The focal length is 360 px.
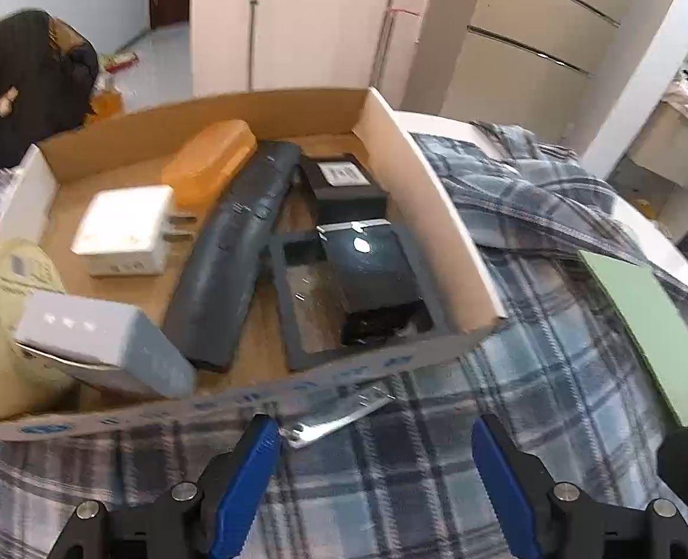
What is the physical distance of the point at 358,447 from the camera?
0.135 metres

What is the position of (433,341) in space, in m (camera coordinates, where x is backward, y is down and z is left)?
(-0.128, 0.023, -0.033)

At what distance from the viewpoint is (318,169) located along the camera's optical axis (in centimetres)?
19.0

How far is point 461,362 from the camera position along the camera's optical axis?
0.163 m

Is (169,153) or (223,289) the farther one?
(169,153)

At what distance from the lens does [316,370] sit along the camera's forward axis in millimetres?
115

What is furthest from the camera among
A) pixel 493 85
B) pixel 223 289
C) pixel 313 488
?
pixel 493 85

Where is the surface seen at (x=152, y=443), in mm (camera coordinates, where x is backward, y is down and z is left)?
(-123, 64, 82)

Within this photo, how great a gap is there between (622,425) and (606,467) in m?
0.031

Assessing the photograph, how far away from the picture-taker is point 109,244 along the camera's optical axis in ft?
0.496

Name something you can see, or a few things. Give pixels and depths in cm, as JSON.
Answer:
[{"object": "white charger", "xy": [125, 230], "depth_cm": 15.6}, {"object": "cardboard box", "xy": [424, 212], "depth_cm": 18.3}, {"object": "orange case", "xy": [210, 163], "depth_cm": 18.2}, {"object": "grey box", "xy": [96, 347], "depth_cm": 7.9}, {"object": "small silver foil strip", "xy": [336, 415], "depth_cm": 14.2}, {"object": "dark remote", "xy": [237, 259], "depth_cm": 16.4}]

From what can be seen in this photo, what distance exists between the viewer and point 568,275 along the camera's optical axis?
0.677ft

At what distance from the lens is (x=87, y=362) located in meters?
0.078

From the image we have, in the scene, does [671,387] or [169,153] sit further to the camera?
[169,153]

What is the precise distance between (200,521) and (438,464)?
0.103 m

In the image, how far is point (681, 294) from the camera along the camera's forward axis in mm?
149

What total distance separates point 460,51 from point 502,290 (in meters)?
1.072

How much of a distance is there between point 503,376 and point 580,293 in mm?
95
